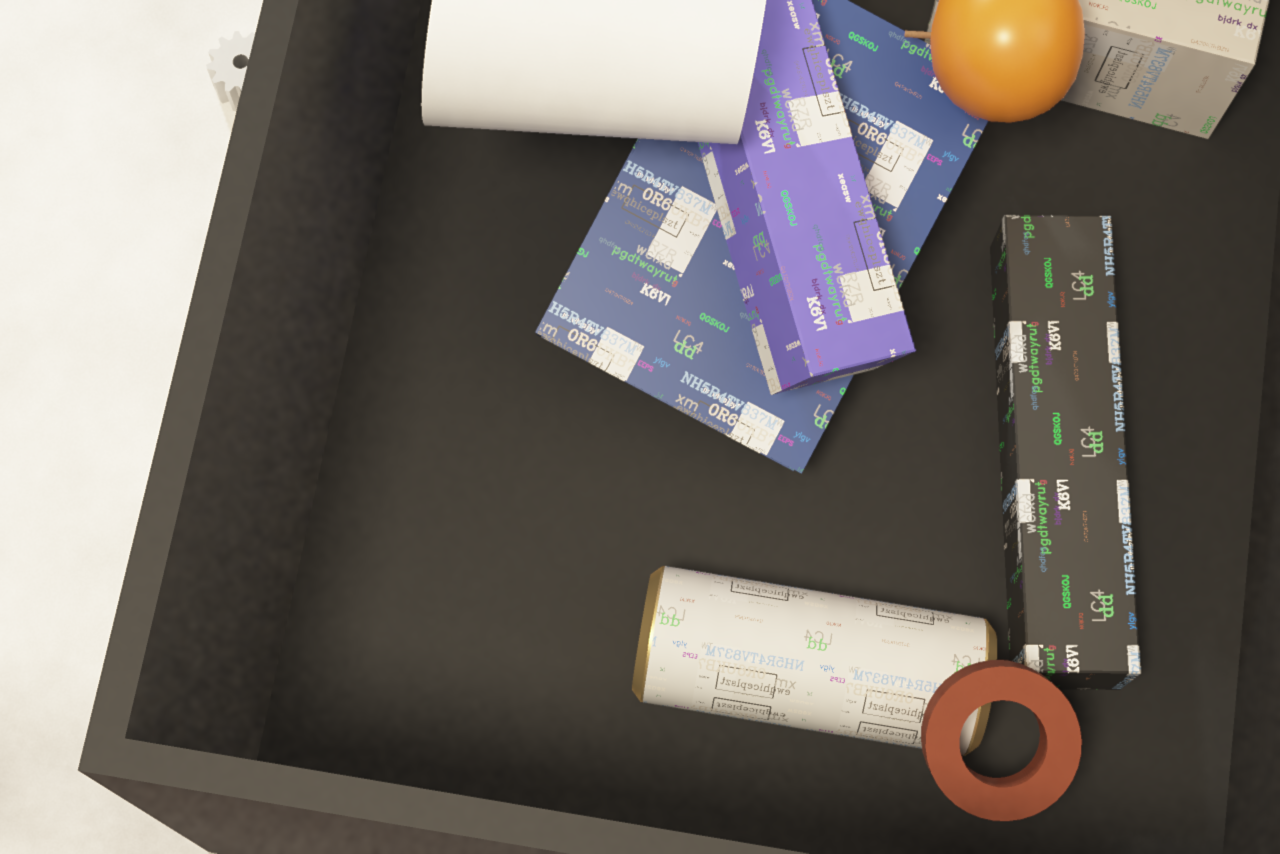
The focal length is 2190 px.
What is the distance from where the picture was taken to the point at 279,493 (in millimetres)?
815

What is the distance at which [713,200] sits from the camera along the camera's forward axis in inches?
33.59

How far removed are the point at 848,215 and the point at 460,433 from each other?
193 mm

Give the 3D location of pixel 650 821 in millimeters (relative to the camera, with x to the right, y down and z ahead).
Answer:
(4, 153, 852)

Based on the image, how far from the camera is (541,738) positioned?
0.861 metres

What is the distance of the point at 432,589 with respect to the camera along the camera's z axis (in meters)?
0.877

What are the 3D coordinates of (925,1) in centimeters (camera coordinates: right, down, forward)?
(12.5, -18.6, 95.8)

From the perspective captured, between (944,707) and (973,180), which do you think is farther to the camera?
(973,180)

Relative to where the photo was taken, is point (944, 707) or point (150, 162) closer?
point (944, 707)

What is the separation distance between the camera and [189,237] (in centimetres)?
92.4

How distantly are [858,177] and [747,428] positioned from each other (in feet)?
0.360

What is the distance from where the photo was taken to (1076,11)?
810 mm

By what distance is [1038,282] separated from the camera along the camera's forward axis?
88.1cm

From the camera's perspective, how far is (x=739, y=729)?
2.830 ft

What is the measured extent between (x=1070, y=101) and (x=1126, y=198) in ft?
0.162

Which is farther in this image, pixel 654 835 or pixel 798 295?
pixel 798 295

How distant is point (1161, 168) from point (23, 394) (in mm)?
488
